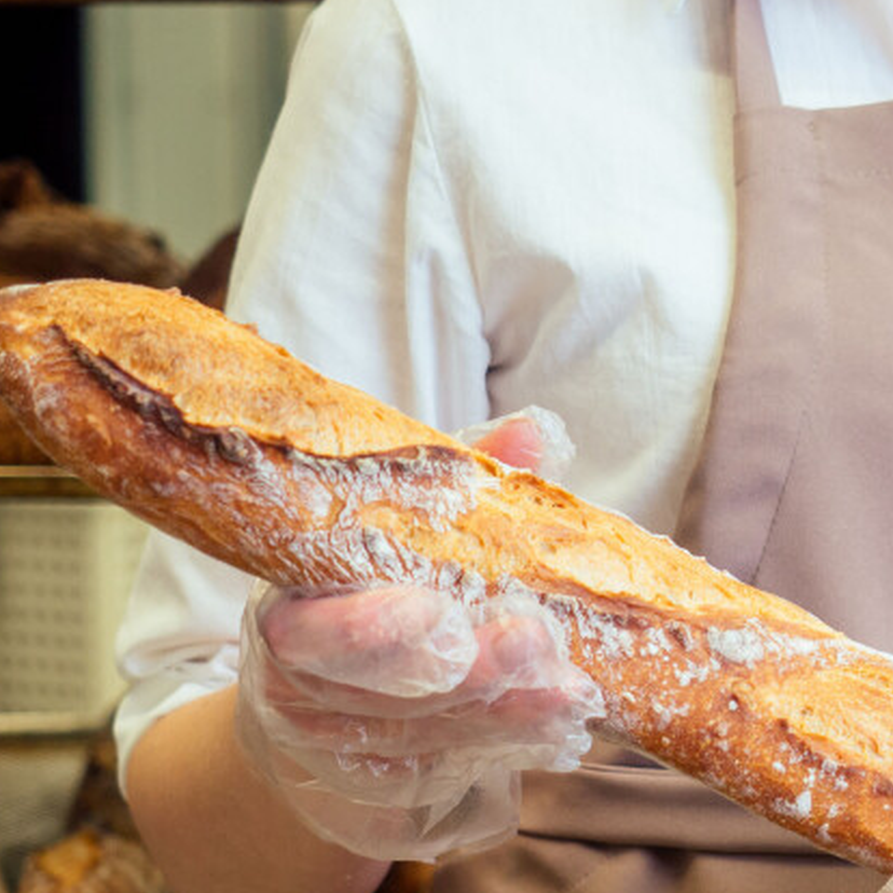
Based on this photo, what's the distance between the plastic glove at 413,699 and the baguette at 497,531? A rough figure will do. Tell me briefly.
As the crow flies, the plastic glove at 413,699 to the baguette at 497,531 is 6 cm.
